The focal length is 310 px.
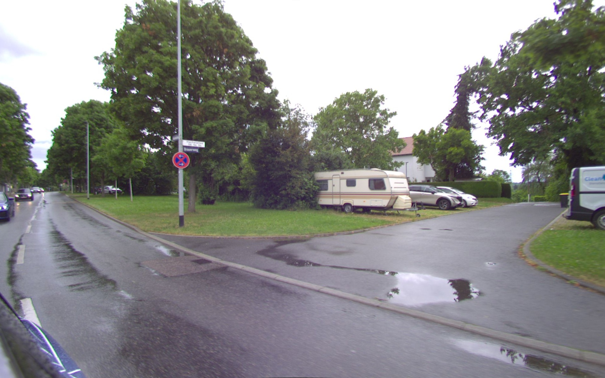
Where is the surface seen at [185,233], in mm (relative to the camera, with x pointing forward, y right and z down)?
(10439, -3730, 1482)

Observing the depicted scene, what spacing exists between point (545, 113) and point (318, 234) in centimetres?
3064

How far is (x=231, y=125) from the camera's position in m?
13.0

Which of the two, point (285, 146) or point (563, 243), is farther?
point (285, 146)

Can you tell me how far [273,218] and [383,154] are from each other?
17.6m

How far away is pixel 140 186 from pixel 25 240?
40.7 m

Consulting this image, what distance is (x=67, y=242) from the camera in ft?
31.0

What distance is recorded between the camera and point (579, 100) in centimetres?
2620

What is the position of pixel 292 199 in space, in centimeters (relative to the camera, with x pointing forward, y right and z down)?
(1824, -30, 66)

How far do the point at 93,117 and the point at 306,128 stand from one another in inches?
1259

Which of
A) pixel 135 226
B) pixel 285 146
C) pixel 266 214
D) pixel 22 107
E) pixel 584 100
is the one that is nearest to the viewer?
pixel 135 226

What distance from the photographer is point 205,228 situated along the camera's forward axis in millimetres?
11342

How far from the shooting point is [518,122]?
3045cm

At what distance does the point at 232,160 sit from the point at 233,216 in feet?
9.45

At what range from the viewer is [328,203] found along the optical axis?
60.7ft

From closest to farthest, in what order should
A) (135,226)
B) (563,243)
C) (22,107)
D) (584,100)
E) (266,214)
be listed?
(563,243), (135,226), (266,214), (584,100), (22,107)

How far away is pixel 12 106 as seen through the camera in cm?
3424

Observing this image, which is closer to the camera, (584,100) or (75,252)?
(75,252)

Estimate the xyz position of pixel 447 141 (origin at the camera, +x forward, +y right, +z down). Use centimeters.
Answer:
(3356, 1601, -485)

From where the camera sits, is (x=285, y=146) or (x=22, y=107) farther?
(x=22, y=107)

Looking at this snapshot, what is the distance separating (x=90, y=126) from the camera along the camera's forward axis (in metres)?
37.4

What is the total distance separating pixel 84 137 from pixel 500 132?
45756 millimetres

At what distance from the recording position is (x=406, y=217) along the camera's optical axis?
15771 millimetres
